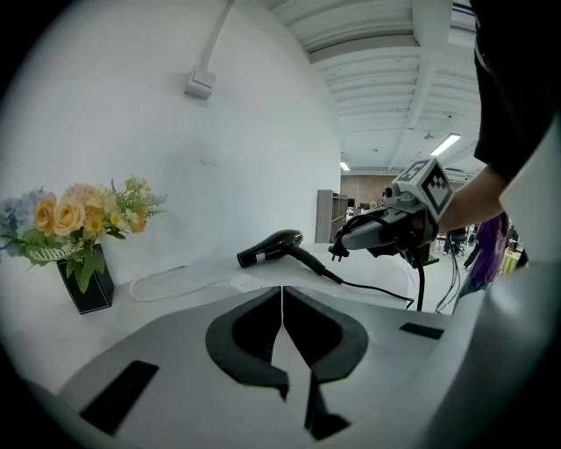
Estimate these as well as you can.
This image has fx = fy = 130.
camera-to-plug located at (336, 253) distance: 8.0 inches
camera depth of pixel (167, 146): 10.7 inches
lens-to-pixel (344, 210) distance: 62.9 inches
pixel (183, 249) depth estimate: 13.9 inches
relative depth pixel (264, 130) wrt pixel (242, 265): 7.3 inches
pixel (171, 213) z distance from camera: 12.4 inches
